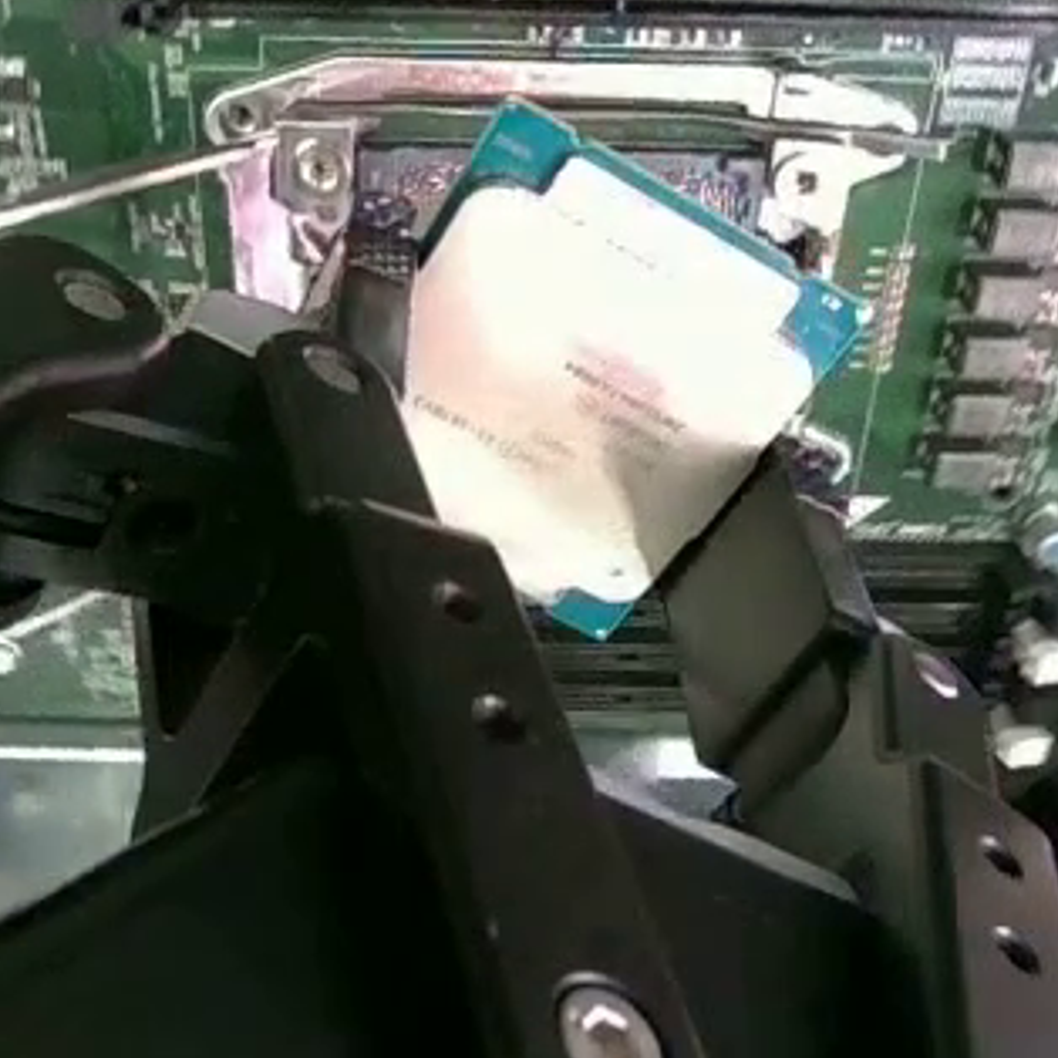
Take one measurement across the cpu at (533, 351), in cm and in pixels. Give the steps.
True size ≈ 4.3 cm
Edges: (413, 277), (740, 479)
Size in pixels = √((740 - 413)² + (479 - 277)²) = 384 px
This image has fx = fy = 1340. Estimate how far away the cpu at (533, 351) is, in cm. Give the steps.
Distance from the camera = focal length × true size / size in pixels = 1340 × 4.3 / 384 = 15.0 cm
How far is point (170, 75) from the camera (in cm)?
19.1
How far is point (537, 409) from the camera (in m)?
0.145
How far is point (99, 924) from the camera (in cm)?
6.3
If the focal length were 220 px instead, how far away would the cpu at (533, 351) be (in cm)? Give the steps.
Distance from the camera = focal length × true size / size in pixels = 220 × 4.3 / 384 = 2.5 cm
